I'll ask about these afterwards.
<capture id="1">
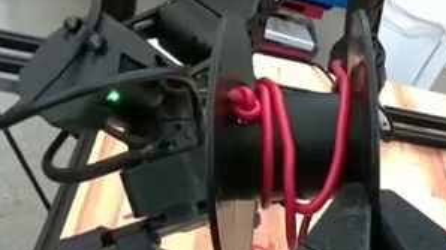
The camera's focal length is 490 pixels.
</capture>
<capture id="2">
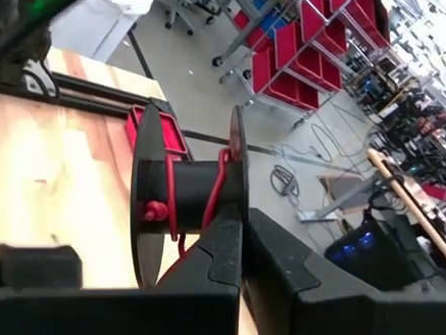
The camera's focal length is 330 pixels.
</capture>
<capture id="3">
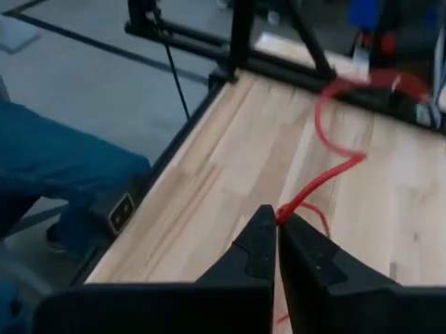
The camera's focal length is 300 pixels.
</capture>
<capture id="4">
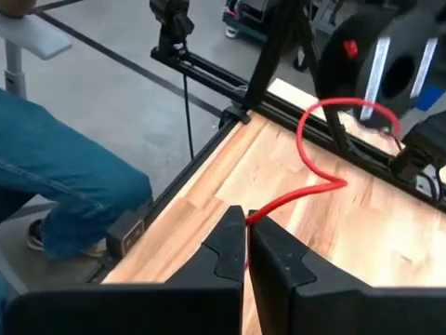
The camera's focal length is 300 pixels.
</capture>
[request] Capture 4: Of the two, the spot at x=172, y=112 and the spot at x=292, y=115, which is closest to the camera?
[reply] That's the spot at x=292, y=115.
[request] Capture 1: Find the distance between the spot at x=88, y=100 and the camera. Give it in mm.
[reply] It's about 320 mm away.
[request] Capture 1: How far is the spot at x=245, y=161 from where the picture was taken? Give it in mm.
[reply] About 128 mm from the camera.
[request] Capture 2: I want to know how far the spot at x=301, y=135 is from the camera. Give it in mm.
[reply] Looks like 4095 mm.
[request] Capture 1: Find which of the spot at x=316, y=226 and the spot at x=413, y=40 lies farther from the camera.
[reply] The spot at x=413, y=40, by depth.
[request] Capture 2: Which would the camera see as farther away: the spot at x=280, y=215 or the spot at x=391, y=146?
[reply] The spot at x=391, y=146, it's more distant.
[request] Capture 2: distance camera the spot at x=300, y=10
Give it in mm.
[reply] 3050 mm or so.
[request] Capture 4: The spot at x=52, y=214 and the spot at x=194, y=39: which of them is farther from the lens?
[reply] The spot at x=194, y=39 is the more distant one.
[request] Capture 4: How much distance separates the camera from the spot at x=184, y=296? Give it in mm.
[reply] Estimated at 34 mm.
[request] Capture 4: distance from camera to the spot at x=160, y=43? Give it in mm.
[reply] 713 mm, roughly.
